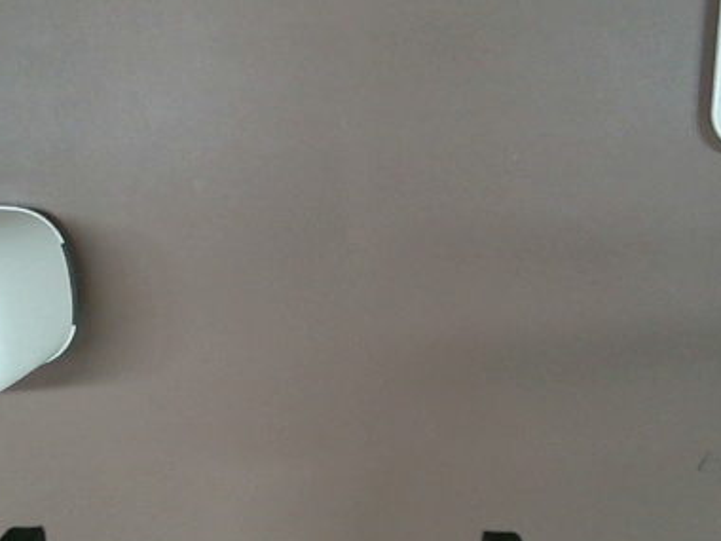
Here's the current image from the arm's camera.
Say the depth of the point at (65, 215). In inches, please. Say it as you would aloud. twenty-four inches
Range to the point at (245, 200) in inches? Say it as you would aloud. twenty-four inches
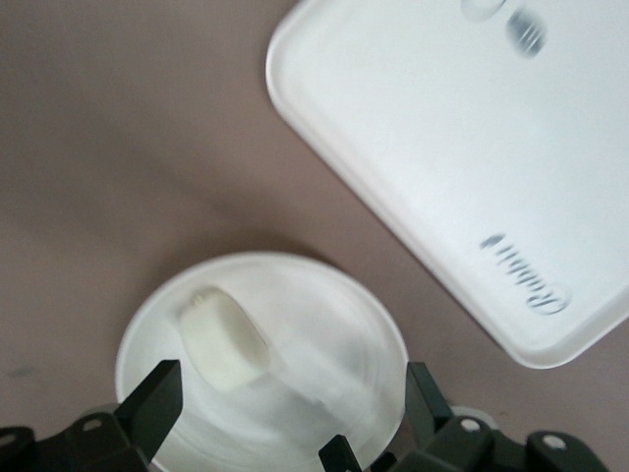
Say the depth of the point at (520, 412). In inches, please. Say it as you would aloud. twelve inches
Range to the point at (306, 308) in inches? Say it as you would aloud. eleven inches
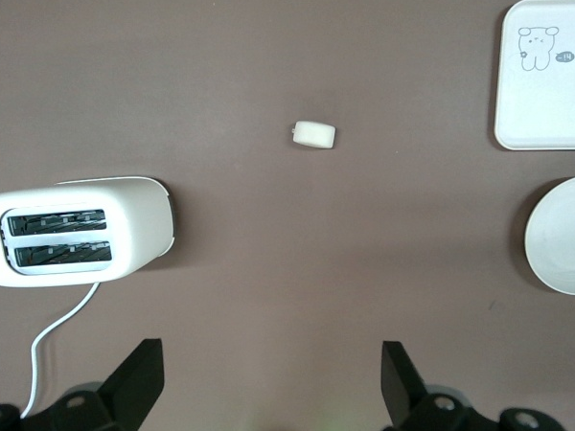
Say the depth of the point at (215, 179). In inches, please. Say it as you would aloud. twenty-four inches
Range to the point at (195, 373) in inches? Say it as you would aloud. twenty-six inches
